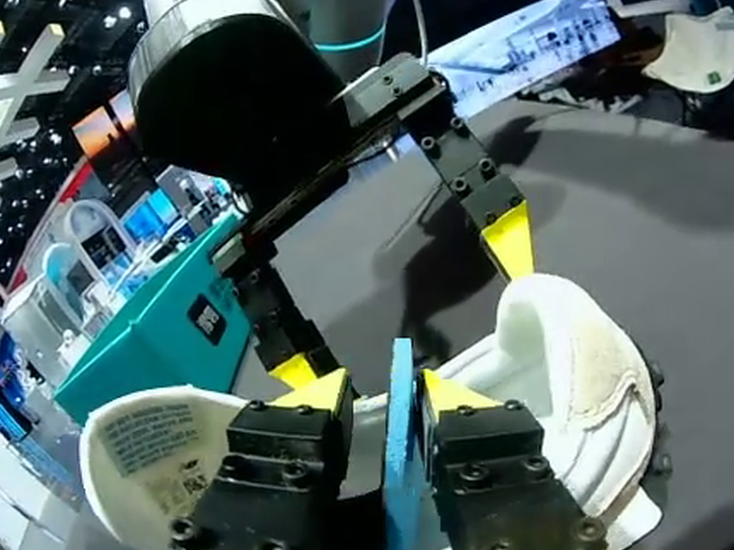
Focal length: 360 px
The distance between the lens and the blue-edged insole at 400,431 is 3.8 inches.
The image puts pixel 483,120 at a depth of 27.9 inches.
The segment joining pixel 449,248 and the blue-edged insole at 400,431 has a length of 11.8 inches.
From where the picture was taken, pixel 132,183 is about 208.7 inches away.
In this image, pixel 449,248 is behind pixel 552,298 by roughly 11.6 inches.
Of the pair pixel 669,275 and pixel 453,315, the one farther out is pixel 453,315.
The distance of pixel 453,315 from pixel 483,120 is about 23.1 inches.
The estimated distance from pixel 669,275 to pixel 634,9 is 193.2 inches.
